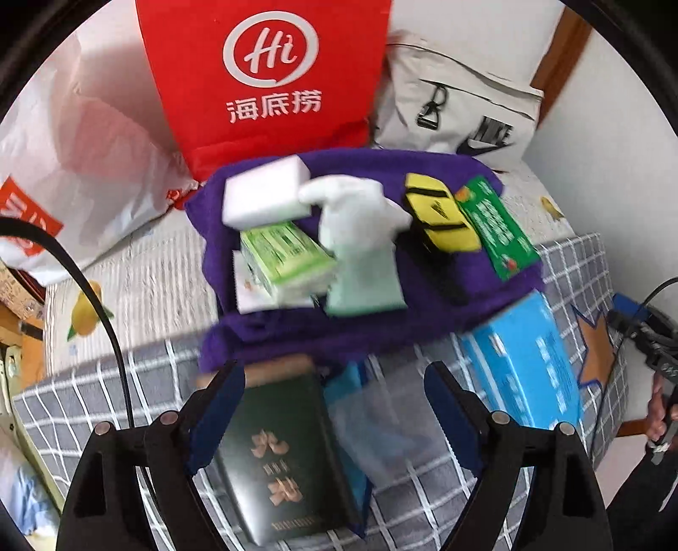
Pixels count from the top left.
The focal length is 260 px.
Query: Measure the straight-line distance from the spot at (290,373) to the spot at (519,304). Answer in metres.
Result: 0.20 m
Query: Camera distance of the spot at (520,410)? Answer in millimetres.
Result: 164 mm
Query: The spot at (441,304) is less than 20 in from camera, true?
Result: yes
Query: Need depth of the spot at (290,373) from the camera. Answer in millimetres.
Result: 148 mm
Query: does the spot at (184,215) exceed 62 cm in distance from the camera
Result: no
